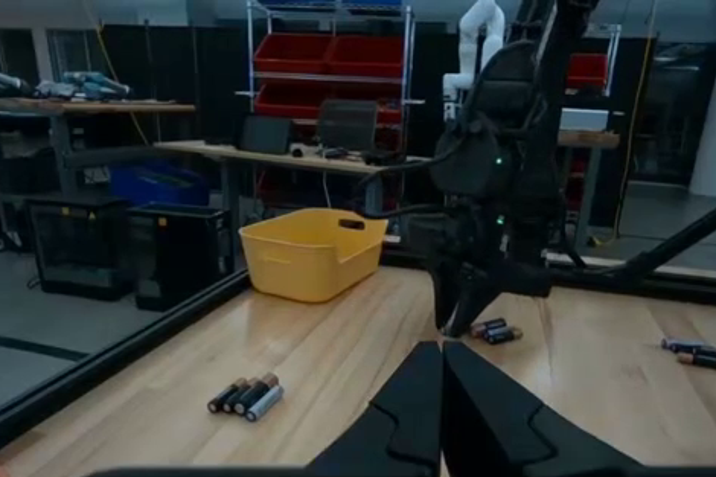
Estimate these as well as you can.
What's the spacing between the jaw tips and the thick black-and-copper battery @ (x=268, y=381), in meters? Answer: 0.339 metres
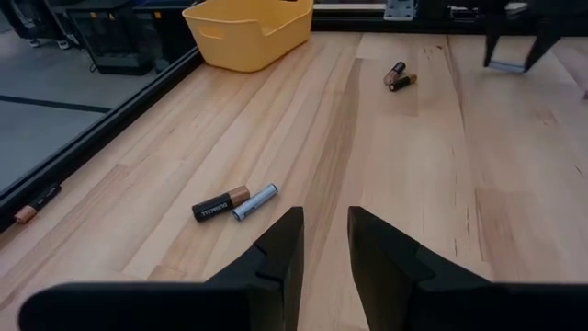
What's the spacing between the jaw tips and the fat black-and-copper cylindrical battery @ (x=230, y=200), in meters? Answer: 0.156 metres
